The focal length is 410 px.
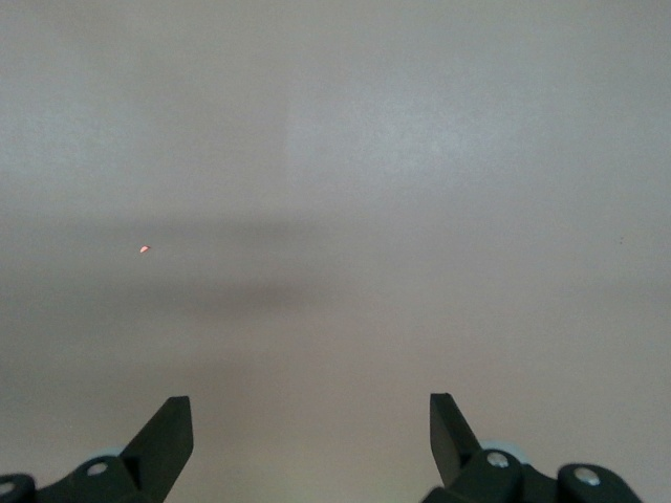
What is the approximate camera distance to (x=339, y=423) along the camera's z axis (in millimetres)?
620

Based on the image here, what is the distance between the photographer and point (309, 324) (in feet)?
1.933

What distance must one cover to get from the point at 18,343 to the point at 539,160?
79.2 centimetres

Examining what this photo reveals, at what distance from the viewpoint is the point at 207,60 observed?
52.0 centimetres

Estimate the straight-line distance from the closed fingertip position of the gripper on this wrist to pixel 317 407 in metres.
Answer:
0.484

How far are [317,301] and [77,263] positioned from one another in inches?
13.68

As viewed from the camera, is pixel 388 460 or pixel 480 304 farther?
pixel 388 460

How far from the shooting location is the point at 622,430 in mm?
619

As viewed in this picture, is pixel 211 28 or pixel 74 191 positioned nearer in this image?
pixel 211 28

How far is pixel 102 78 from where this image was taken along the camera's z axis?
52.5cm

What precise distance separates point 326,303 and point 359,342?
76 mm

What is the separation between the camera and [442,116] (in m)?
0.531

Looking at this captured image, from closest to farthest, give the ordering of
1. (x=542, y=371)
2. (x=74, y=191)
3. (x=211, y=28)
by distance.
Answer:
1. (x=211, y=28)
2. (x=74, y=191)
3. (x=542, y=371)

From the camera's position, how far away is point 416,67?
519 millimetres

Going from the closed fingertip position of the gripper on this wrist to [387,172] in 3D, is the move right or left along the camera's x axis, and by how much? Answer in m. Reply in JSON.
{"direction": "right", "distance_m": 0.077}

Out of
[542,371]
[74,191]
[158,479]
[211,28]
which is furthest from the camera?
[542,371]

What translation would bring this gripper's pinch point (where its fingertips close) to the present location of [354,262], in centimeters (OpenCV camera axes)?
(3.4, -4.7, 40.7)

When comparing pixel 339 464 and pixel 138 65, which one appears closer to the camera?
pixel 138 65

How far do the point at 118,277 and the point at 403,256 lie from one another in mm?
406

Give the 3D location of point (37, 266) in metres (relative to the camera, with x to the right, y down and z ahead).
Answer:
(-0.432, 0.019, 0.576)

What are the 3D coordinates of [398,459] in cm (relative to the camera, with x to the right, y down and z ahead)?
(9.5, 32.4, 63.2)

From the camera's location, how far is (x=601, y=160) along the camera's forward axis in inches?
21.25

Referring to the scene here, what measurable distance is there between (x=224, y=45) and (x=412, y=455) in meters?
0.649

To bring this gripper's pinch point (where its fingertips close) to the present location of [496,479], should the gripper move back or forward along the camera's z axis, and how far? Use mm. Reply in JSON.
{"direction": "back", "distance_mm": 67}

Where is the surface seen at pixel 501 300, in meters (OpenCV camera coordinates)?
(0.234, 0.068, 0.580)

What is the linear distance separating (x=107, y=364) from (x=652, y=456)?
2.789 feet

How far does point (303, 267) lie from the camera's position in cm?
57.3
